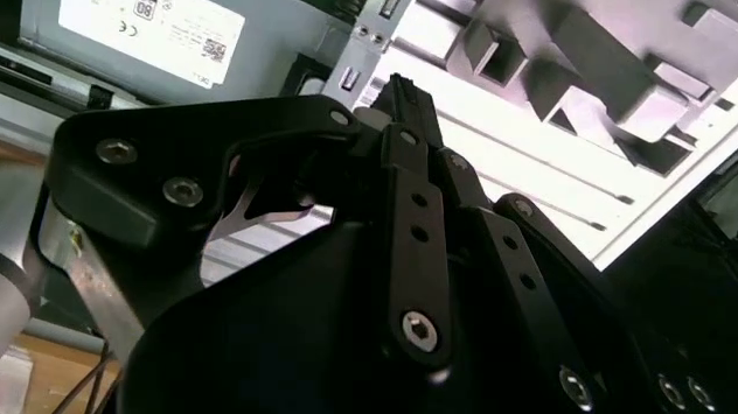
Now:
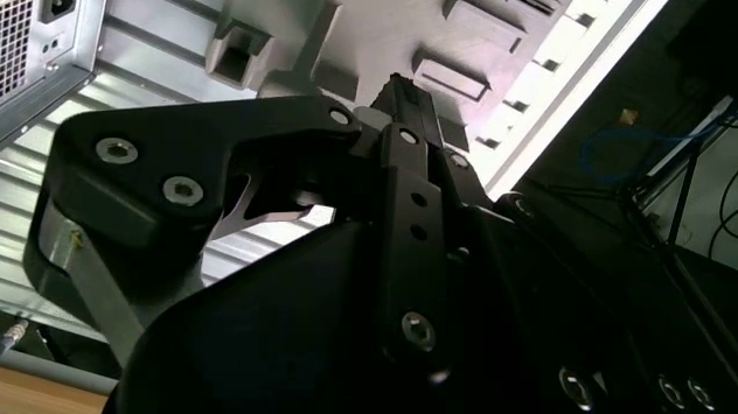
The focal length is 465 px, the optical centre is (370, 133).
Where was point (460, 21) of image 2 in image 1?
[700, 27]
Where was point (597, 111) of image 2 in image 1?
hidden
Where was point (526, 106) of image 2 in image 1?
[731, 105]
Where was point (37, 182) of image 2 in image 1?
hidden
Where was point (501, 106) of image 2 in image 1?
[711, 106]
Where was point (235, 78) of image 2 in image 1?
[498, 79]
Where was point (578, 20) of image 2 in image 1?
out of view
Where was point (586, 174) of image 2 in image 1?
hidden
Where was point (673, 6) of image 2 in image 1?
out of view
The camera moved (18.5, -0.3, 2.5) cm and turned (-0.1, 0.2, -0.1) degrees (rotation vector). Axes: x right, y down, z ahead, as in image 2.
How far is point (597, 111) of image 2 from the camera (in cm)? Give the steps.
Same point in image 1: hidden, so can't triangulate
Depth ≈ 125.1 cm
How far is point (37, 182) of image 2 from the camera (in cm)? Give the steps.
Same point in image 1: hidden, so can't triangulate
Depth ≈ 42.8 cm
